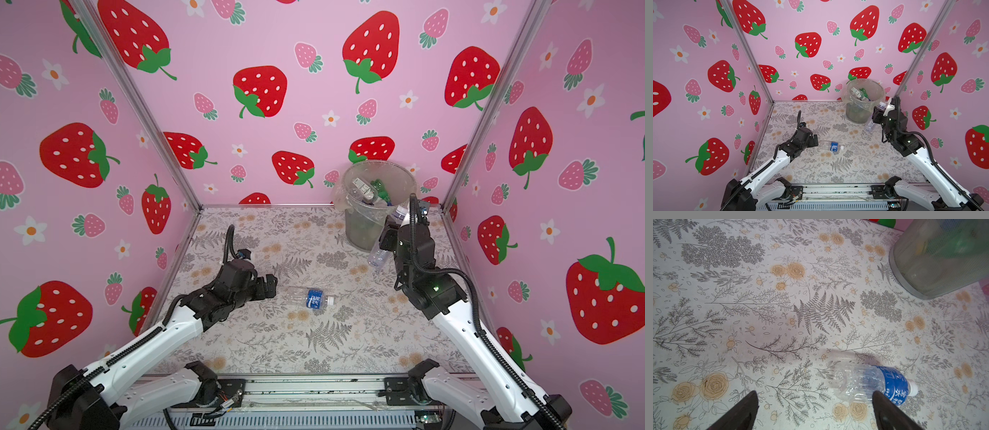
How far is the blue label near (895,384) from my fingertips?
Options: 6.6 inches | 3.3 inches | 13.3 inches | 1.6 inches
6.6 inches

